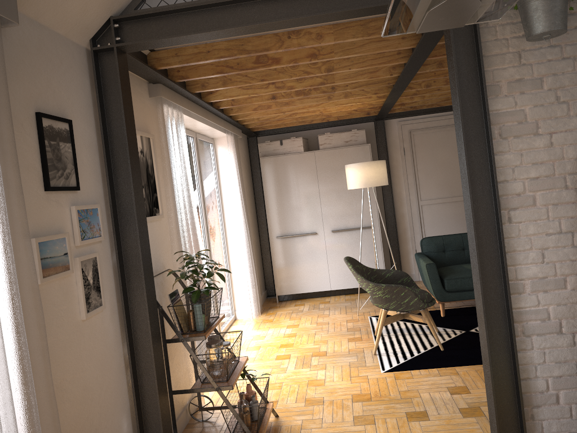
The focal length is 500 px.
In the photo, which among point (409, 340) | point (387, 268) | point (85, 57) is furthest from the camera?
point (387, 268)

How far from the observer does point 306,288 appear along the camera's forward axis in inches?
267

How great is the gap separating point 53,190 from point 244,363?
1735 mm

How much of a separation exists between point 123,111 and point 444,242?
13.9 ft

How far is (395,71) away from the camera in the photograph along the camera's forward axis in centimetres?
429

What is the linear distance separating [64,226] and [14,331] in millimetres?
592

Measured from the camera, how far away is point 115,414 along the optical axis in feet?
8.12

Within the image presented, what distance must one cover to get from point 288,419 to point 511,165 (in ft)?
7.02

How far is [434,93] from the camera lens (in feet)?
18.0

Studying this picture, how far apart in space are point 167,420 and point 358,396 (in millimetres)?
1443

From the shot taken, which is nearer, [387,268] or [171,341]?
[171,341]

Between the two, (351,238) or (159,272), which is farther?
(351,238)

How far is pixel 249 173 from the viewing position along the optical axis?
712 centimetres

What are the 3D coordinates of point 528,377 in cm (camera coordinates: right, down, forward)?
(121, 92, 251)

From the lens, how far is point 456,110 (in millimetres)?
2490

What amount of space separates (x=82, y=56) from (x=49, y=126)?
58 cm

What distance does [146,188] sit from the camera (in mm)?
3179

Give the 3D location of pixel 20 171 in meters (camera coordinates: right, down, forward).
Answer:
(-1.05, -0.09, 1.96)

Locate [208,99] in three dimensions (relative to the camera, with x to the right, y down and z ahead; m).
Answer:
(-0.72, -0.85, 4.45)

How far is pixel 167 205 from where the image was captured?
3553mm

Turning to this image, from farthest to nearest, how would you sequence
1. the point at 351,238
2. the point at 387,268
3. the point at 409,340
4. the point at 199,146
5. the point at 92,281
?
the point at 387,268 > the point at 351,238 > the point at 199,146 > the point at 409,340 > the point at 92,281

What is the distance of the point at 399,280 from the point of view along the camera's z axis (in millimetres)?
4819

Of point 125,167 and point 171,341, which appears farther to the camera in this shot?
point 171,341
